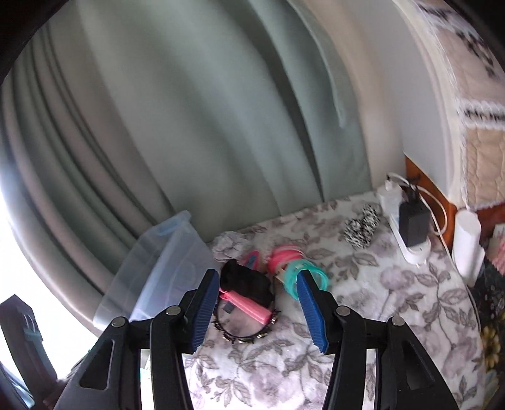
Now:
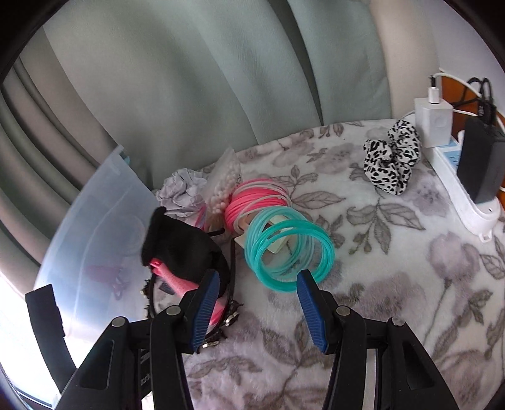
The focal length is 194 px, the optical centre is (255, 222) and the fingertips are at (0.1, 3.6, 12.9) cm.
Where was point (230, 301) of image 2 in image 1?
[274, 310]
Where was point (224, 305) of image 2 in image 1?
[270, 312]
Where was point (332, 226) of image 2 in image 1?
[327, 268]
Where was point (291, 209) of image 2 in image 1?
[305, 260]
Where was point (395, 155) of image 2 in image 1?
[362, 227]
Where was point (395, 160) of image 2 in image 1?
[363, 229]
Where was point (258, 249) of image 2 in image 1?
[291, 282]
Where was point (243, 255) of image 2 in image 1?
[281, 286]
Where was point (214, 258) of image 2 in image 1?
[268, 285]
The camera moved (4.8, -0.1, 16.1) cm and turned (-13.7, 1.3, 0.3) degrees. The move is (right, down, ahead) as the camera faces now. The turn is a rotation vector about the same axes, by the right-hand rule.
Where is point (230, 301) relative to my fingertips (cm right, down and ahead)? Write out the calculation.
Match in image 1: (274, 310)
Lens distortion: too large to triangulate
Estimated depth ≈ 16.7 cm
Right of the camera ≈ -2.3 cm
Down from the camera ≈ 7.3 cm
From the fingertips = (right, down, depth) - fingertips = (-2.3, 7.3, 16.7) - (0.1, 3.6, 12.9) = (-2.4, 3.7, 3.8) cm
Is that point where the fingertips would close? no
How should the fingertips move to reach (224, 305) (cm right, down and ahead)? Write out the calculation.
Match in image 1: (270, 312)
Lens distortion: too large to triangulate
Estimated depth ≈ 16.3 cm
Right of the camera ≈ -2.8 cm
Down from the camera ≈ 7.6 cm
From the fingertips = (right, down, depth) - fingertips = (-2.8, 7.6, 16.3) - (0.1, 3.6, 12.9) = (-2.9, 4.0, 3.4) cm
Is that point where the fingertips would close? no
